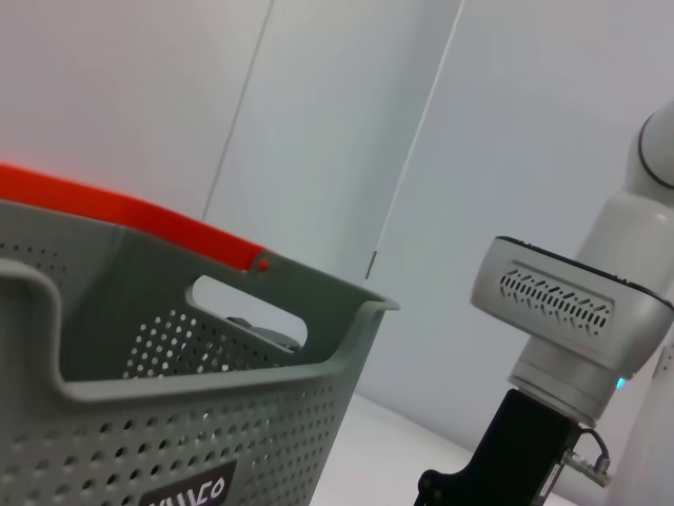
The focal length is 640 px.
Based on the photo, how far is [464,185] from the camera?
865 millimetres

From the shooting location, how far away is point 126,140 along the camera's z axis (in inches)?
19.46

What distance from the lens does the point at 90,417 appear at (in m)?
0.20

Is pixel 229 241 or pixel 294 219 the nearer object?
pixel 229 241

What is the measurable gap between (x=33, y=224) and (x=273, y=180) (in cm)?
26.9

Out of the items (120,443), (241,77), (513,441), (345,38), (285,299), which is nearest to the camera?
(120,443)

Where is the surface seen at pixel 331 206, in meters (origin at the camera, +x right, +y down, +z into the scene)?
(0.001, -0.062, 0.776)

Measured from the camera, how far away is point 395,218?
90.4cm

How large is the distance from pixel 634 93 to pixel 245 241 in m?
0.56

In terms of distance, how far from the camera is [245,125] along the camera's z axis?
0.60m

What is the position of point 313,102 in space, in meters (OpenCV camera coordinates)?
(-0.018, -0.163, 0.679)

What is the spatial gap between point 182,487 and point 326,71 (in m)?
0.52

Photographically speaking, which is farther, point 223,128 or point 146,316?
point 223,128

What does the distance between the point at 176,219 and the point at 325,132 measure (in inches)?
10.55

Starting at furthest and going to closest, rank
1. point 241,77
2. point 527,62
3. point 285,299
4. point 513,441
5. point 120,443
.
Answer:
point 527,62, point 241,77, point 285,299, point 513,441, point 120,443

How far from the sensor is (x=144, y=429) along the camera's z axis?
22.5cm

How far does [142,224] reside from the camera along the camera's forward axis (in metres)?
0.50

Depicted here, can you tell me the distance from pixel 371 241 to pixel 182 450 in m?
0.66

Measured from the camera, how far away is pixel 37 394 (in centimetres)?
18.3

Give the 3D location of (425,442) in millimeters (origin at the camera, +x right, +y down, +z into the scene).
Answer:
(119, 230, 800)

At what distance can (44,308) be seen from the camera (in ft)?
0.56

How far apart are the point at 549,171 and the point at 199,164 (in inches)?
18.45

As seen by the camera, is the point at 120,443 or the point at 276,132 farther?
the point at 276,132
